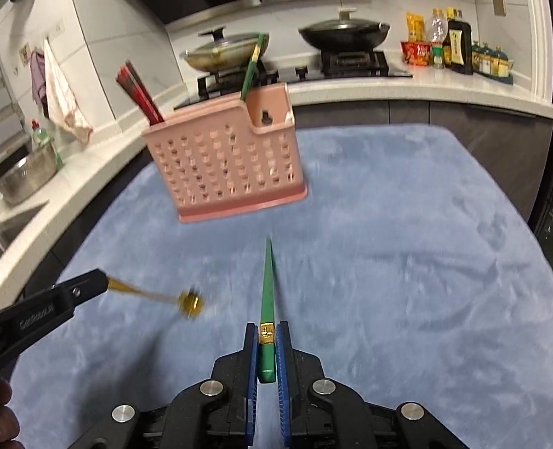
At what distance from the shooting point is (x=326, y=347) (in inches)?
8.43

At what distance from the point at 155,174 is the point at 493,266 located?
61.2 cm

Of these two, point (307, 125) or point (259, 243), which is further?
point (307, 125)

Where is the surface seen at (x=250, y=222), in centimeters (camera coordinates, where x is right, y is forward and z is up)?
(-3.3, 36.5, 0.3)

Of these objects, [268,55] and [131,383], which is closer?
[131,383]

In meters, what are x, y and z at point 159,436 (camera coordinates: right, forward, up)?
(-0.031, 0.054, -0.054)

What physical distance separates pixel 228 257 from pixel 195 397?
26.0 centimetres

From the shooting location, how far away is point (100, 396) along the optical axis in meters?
0.203

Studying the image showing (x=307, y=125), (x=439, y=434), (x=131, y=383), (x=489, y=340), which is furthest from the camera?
(x=307, y=125)

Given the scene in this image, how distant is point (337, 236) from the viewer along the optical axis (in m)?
0.313

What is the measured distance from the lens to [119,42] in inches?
30.10

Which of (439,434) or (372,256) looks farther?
(372,256)

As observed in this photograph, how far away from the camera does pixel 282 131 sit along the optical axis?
0.327m

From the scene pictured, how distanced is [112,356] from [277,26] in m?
1.313

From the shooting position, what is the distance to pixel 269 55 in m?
1.140

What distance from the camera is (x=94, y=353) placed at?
24.6cm

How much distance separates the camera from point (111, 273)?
348 millimetres

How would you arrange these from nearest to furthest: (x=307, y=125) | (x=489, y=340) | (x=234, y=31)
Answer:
1. (x=489, y=340)
2. (x=307, y=125)
3. (x=234, y=31)

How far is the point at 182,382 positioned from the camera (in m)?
0.210

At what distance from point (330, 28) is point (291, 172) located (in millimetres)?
698

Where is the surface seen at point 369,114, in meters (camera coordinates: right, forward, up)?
(0.254, 0.715, 0.309)

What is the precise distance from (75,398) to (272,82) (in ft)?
2.960

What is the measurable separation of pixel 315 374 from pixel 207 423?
0.125ft
